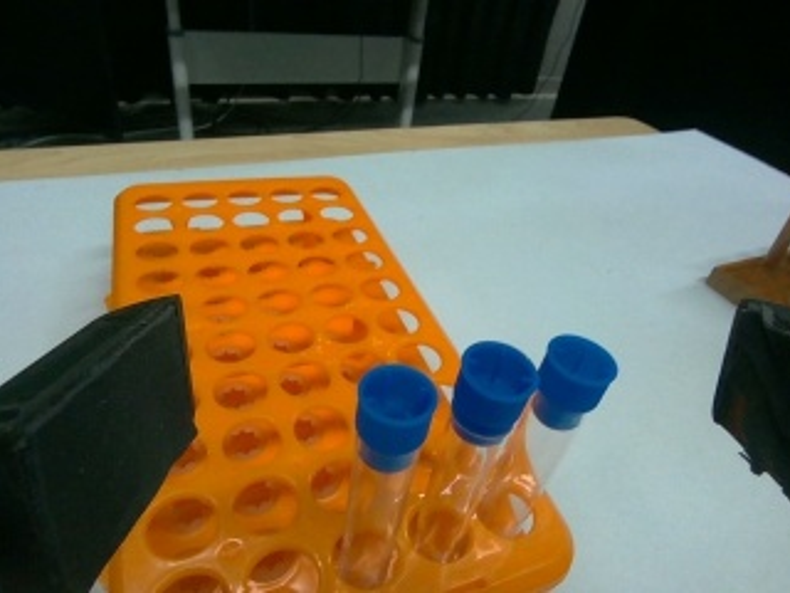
Along whichever side is longest, how long is the blue cap at pixel (396, 389)? [inches]
My estimate is 0.8 in.
Set the gripper width for the blue cap at pixel (396, 389): how wide is it? [inches]
That'd be about 0.6 in.
I'd like to know the distance between the blue cap at pixel (396, 389) and the orange rack at pixel (304, 310). [inches]
My estimate is 4.7 in.
distance camera the blue-capped tube at pixel (578, 366)
[inches]
4.9 in or so.
Which one's further back, the blue cap at pixel (396, 389) or the orange rack?
I'd go with the orange rack.
